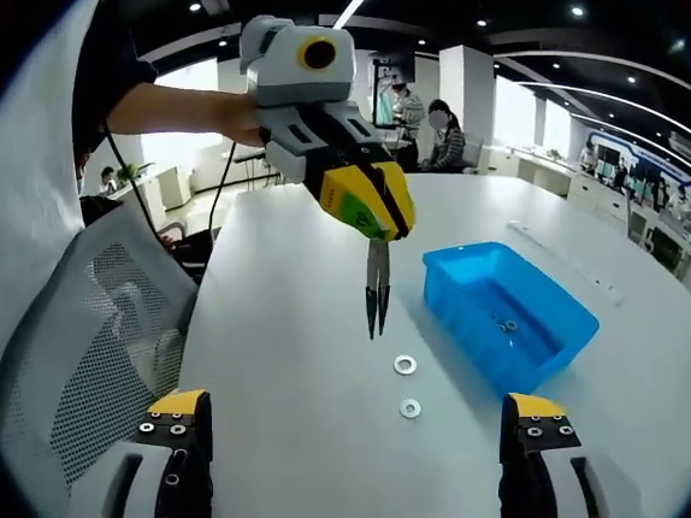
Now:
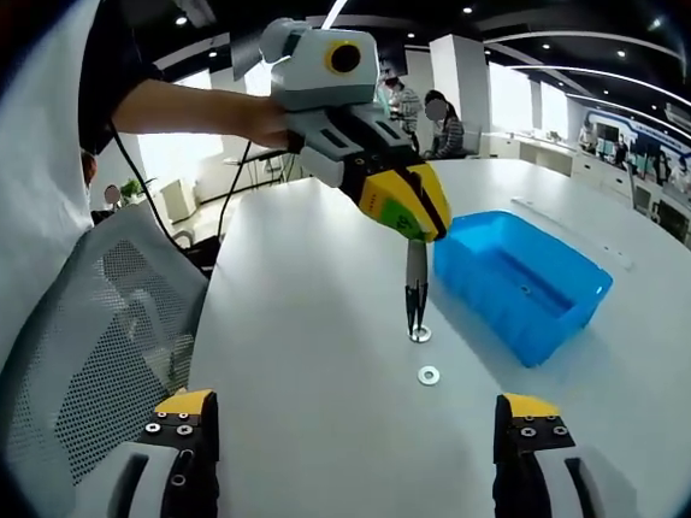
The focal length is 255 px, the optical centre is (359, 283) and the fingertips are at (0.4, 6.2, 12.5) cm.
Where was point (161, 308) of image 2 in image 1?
[151, 314]
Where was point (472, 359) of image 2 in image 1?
[455, 397]
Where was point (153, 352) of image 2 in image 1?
[141, 357]
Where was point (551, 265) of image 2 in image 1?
[541, 303]
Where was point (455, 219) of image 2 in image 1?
[449, 249]
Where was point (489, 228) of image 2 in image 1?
[483, 259]
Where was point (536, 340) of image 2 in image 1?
[519, 379]
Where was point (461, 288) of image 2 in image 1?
[450, 321]
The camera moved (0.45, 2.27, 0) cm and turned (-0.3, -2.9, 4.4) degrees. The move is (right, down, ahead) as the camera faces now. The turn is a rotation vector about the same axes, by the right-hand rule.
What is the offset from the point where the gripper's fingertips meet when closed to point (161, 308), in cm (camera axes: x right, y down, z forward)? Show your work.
Same point in image 1: (151, 314)
Lens distortion: too large to triangulate
Depth by eye ≈ 22.2 cm
Right of the camera ≈ -22.1 cm
Down from the camera ≈ 2.9 cm
From the fingertips = (right, down, depth) - fingertips = (-22.1, 2.9, 22.2) - (0.4, 6.2, 12.5) = (-22.5, -3.3, 9.7) cm
Between the fingers? no
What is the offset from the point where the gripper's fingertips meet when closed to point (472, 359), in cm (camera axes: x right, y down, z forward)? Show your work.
Same point in image 1: (455, 397)
Lens distortion: too large to triangulate
Depth by eye ≈ 17.3 cm
Right of the camera ≈ 8.6 cm
Down from the camera ≈ 5.8 cm
From the fingertips = (right, down, depth) - fingertips = (8.6, 5.8, 17.3) - (0.4, 6.2, 12.5) = (8.2, -0.4, 4.8) cm
Between the fingers? no
